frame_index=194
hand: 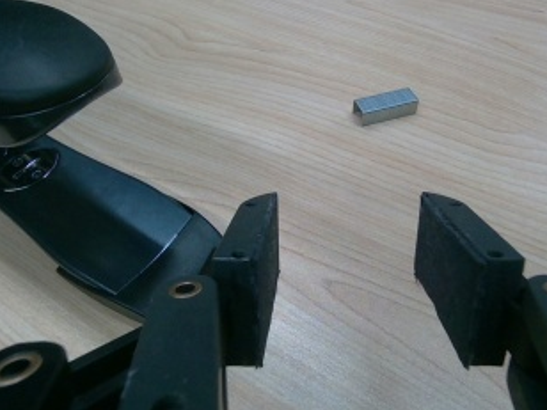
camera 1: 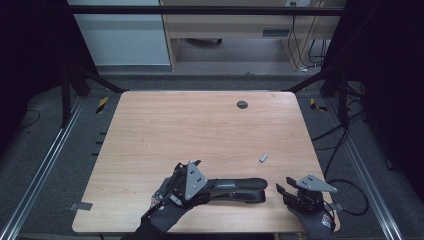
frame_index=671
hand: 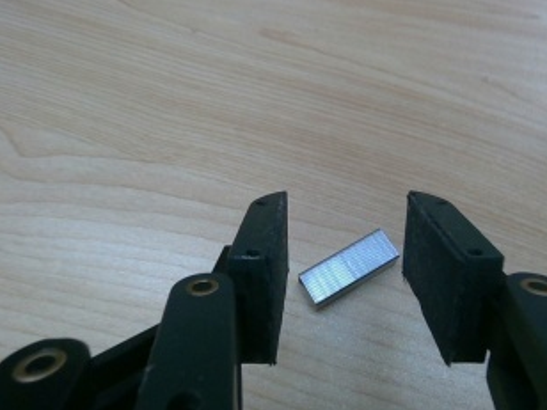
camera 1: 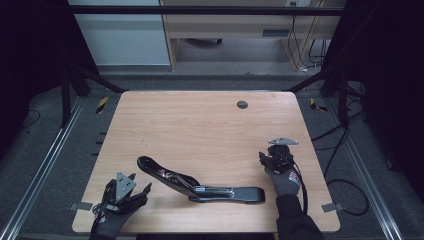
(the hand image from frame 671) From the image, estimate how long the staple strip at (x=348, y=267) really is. Looks like 35 mm.
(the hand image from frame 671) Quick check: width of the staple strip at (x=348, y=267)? 12 mm, roughly.
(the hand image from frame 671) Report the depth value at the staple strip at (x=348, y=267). The depth is 134 mm.
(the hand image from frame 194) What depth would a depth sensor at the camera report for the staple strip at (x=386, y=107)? Estimated at 212 mm.
